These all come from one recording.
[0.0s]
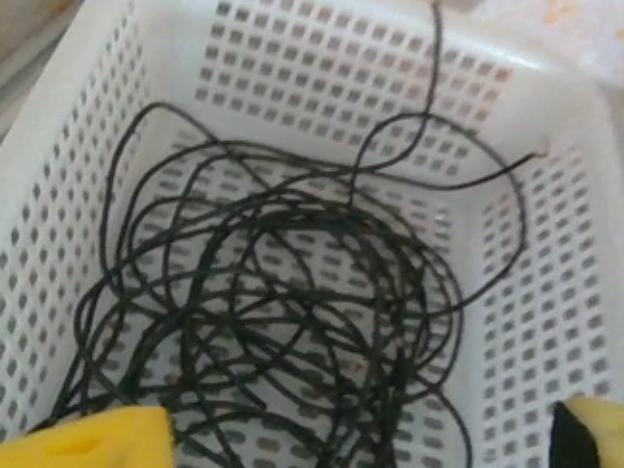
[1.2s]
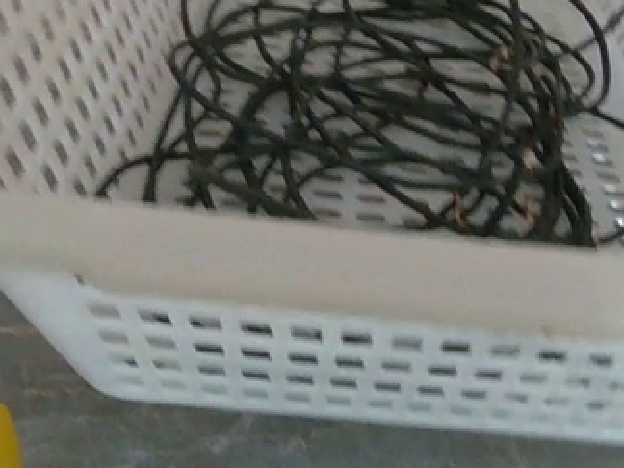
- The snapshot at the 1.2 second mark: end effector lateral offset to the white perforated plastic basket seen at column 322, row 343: left: 0.7 cm
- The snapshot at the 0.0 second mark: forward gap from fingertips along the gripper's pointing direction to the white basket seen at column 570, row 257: 23.8 cm
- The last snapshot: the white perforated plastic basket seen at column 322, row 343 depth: 15.5 cm
